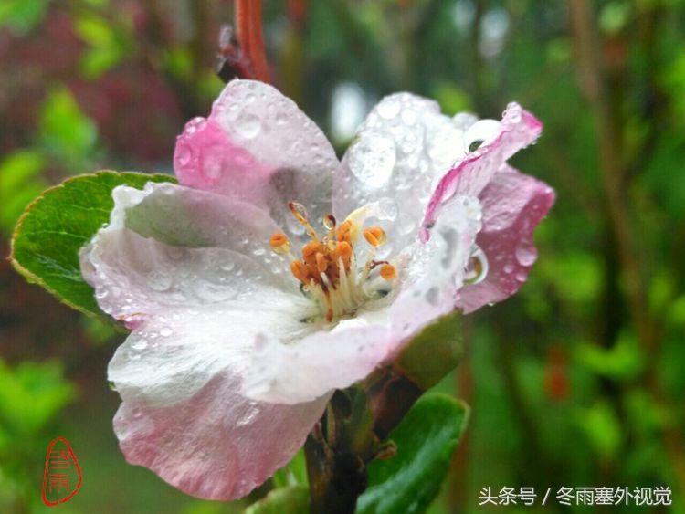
Input: Measure the straight-line distance from the flower near (296, 270) to the green leaf near (68, 233).
Output: approximately 2.1 cm
Input: How much distance separates the camera from the white petal near (184, 253)?
Output: approximately 10.6 cm
Input: How far away from the viewer does the flower near (296, 270) sit?
Output: approximately 11.1 cm
